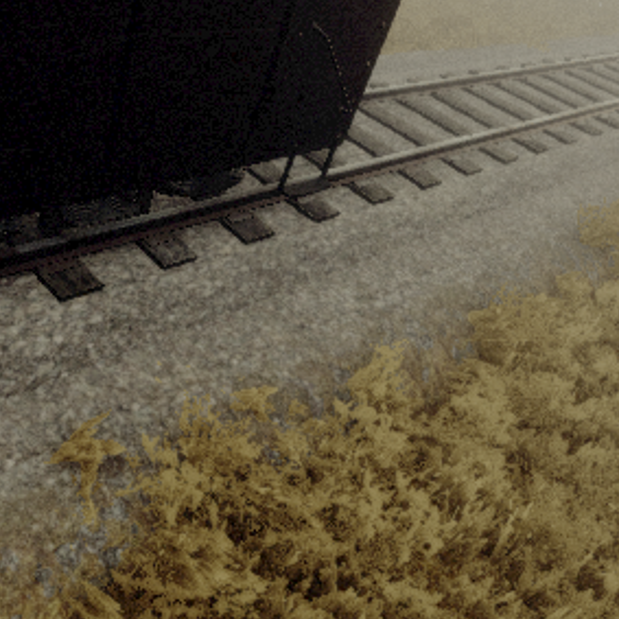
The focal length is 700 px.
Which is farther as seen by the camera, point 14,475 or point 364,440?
point 364,440

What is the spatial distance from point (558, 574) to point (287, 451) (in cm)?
206

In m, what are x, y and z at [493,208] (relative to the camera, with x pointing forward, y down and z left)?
(9.54, -1.34, -2.25)

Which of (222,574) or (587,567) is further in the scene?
(587,567)

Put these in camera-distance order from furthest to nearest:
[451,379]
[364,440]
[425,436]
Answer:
1. [451,379]
2. [425,436]
3. [364,440]

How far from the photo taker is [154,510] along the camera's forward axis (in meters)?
4.59

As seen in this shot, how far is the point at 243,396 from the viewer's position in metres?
5.41

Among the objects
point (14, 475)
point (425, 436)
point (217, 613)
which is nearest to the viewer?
point (14, 475)

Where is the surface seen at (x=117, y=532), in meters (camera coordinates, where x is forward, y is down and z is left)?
(4.40, 1.40, 1.24)

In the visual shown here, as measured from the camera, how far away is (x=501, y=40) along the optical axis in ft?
59.3

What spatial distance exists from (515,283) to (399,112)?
12.3 feet

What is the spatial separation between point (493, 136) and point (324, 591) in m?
7.75

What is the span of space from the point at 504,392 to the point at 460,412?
1.35 feet

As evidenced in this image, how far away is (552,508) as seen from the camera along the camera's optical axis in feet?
18.4

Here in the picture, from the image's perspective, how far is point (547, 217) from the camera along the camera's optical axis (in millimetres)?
9882

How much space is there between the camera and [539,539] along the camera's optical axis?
588 cm

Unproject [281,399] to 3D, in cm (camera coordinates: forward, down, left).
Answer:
(569, 69, 28)

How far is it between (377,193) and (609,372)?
2.96 metres

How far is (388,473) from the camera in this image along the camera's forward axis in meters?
5.54

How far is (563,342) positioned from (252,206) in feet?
11.3

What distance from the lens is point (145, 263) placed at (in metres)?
6.01

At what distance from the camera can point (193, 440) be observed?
15.1ft

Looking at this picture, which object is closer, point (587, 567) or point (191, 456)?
point (191, 456)
